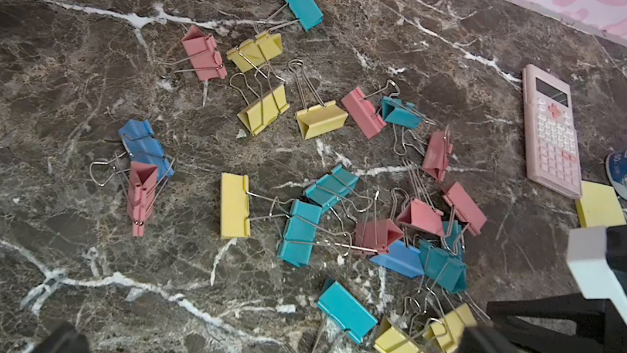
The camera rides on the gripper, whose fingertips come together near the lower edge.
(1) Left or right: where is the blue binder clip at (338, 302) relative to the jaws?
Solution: Right
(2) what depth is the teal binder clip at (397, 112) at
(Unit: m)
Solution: 0.431 m
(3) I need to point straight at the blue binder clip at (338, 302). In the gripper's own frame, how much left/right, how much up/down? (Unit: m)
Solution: 0.058 m to the right / 0.203 m down
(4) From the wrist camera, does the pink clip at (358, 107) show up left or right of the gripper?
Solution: Right
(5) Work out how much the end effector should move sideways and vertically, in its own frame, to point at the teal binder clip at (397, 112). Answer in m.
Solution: 0.136 m to the right / 0.098 m down
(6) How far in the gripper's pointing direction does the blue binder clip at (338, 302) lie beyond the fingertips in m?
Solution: 0.182 m
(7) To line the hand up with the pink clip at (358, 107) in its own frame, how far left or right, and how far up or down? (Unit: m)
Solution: 0.092 m to the right / 0.090 m down
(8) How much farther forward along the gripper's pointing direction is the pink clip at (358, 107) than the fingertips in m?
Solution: 0.324 m
